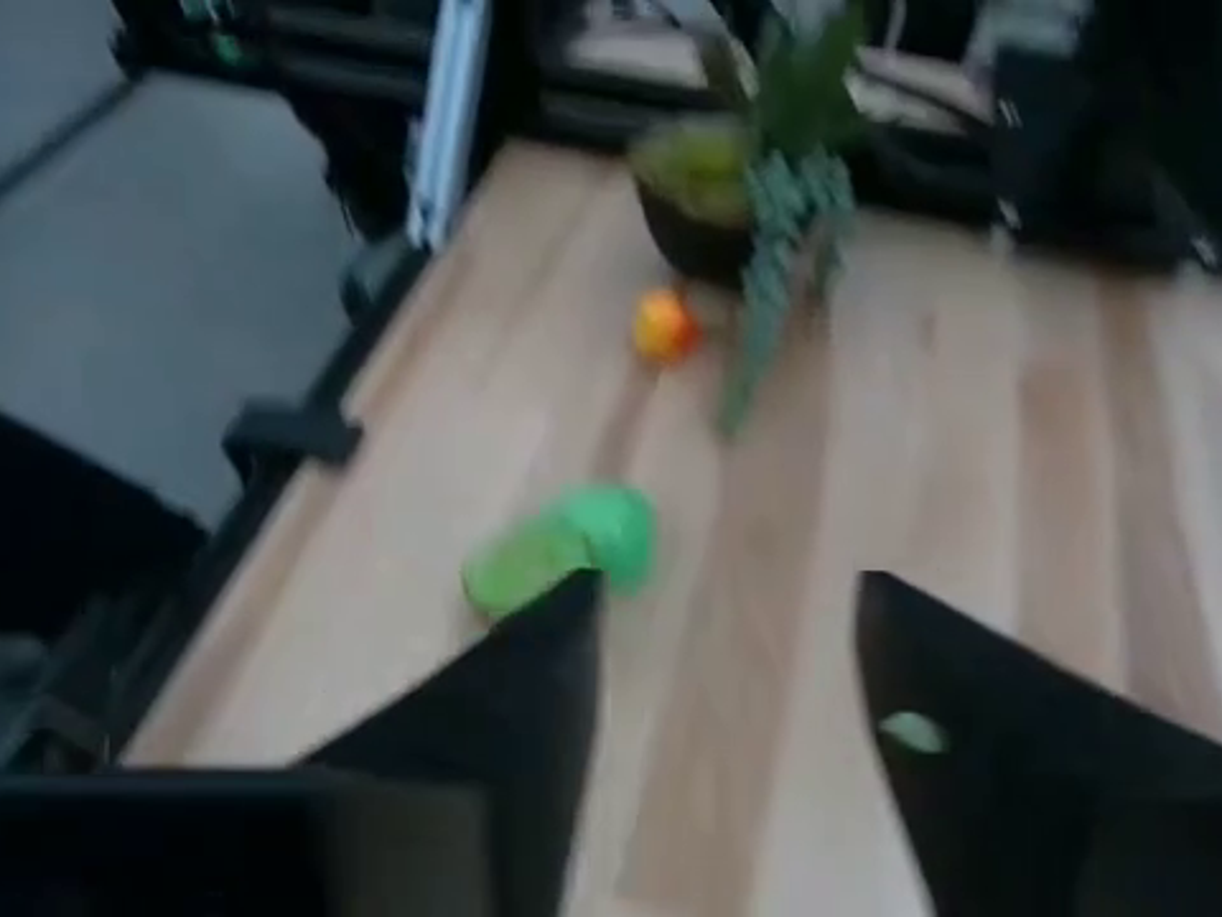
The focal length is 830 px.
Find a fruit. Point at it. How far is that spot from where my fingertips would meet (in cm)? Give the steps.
Where the fingertips would meet: at (733, 603), depth ~ 10.9 cm
Fruit: at (665, 322), depth ~ 40.7 cm
Forward = object depth - fingertip depth = 40.7 - 10.9 = 29.8 cm
Right of the fingertips ~ -0.5 cm
Down from the fingertips ~ -8.7 cm
Straight-line distance = sqrt(forward**2 + right**2 + down**2) = sqrt(29.8**2 + (-0.5)**2 + (-8.7)**2) = 31.0 cm
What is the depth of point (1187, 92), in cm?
16.4
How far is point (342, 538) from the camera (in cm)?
35.6
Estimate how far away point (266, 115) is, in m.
1.86
